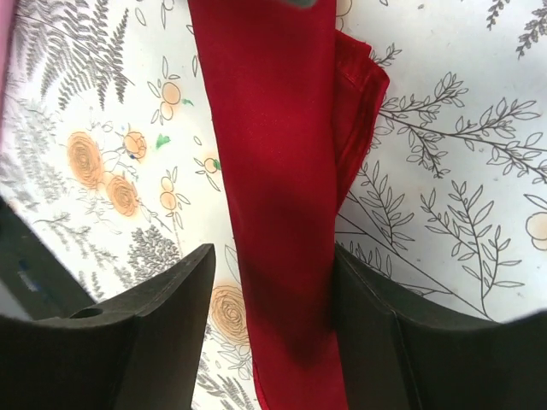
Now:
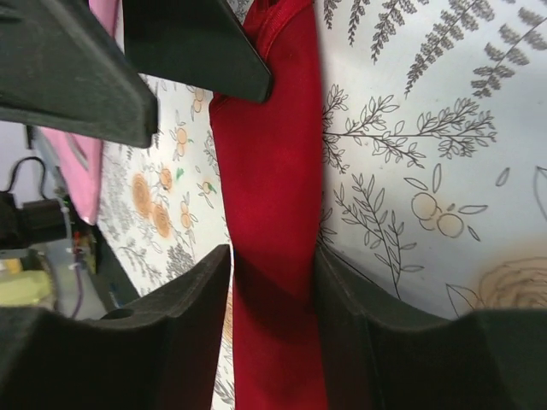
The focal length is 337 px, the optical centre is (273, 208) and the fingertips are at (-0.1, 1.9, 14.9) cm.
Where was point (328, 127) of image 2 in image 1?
[429, 123]
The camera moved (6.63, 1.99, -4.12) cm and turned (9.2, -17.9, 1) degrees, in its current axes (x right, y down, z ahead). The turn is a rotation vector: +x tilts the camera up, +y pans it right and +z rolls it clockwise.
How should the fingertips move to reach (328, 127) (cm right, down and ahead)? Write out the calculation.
Match in image 1: (429, 123)
Lens distortion: small
Corrected for the turn = (429, 123) rotated by (-9.2, 17.9, -1) degrees = (574, 162)
Disparity in x = 574 - 328 = 246 px
Pixels from centre = 574 - 273 = 301 px
Depth = (focal length × move right - pixels from centre × move ahead) / disparity = (337 × 6.63 - 301 × (-4.12)) / 246 = (2234.31 - (-1240.12)) / 246 = 3474.43 / 246 = 14.1 cm
Right of the camera = (x - centre x) × depth / focal length = (328 - 273) × 14.1 / 337 = 2.3 cm
Down from the camera = (y - centre y) × depth / focal length = (127 - 208) × 14.1 / 337 = -3.4 cm
From the fingertips = (right, down, depth) - fingertips = (2.3, -3.4, 14.1) - (-0.1, 1.9, 14.9) = (2.4, -5.3, -0.8) cm
Between the fingers? no
